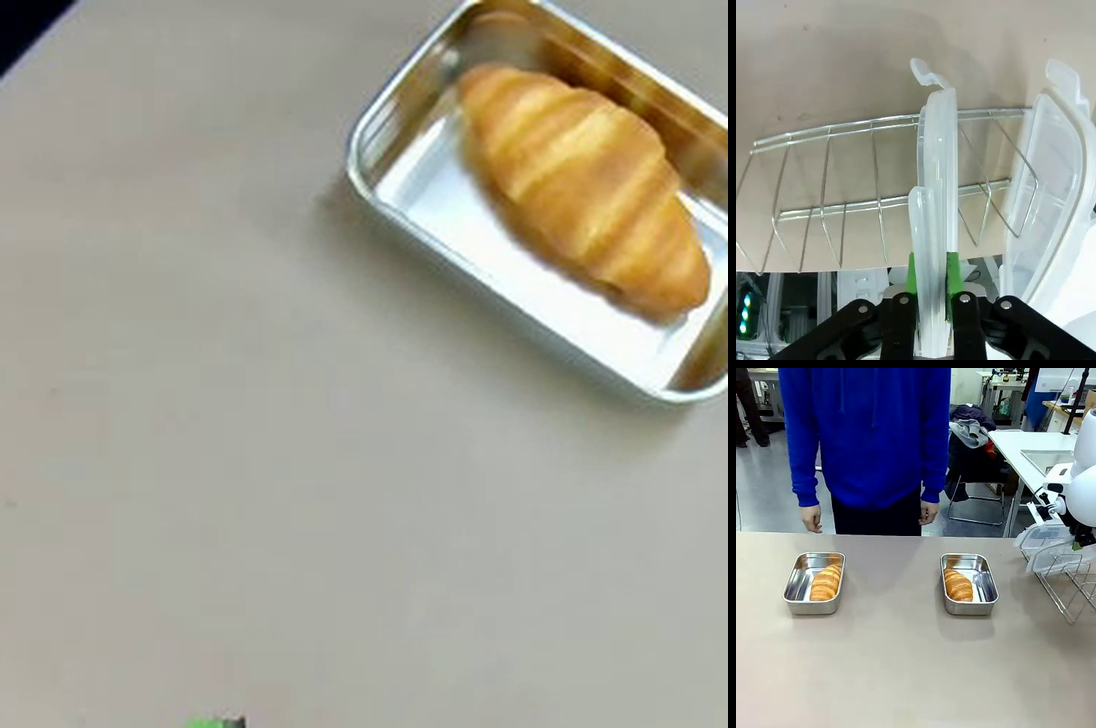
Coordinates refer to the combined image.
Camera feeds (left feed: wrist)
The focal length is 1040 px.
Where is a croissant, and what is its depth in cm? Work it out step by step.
Pixel: (583, 184)
Opposite edges: (457, 110), (703, 255)
Span in the image = √((703 − 457)² + (255 − 110)²) = 286 px
Real span ≈ 12.9 cm
Depth = focal length × real span / span in the image = 1040 × 12.9 / 286 = 46.9 cm
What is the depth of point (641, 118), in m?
0.457
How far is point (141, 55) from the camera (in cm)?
45.7
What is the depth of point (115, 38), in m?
0.456
